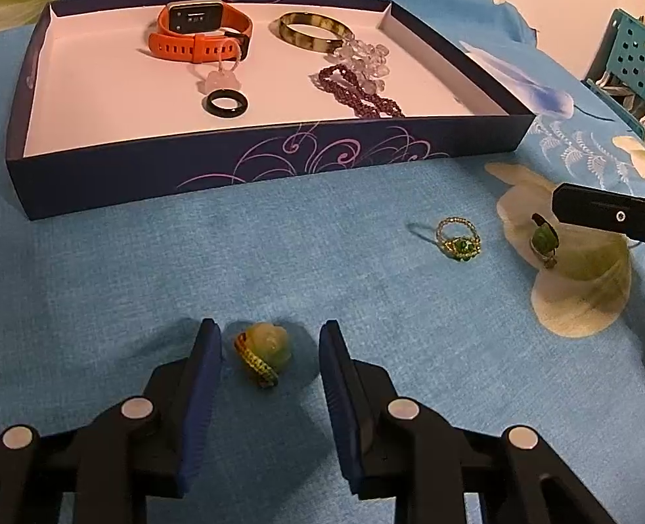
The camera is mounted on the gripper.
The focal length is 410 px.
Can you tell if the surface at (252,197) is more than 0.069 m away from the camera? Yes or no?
Yes

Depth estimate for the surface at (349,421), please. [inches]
3 in

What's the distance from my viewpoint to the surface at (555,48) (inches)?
26 in

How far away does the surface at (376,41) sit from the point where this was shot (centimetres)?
31 cm

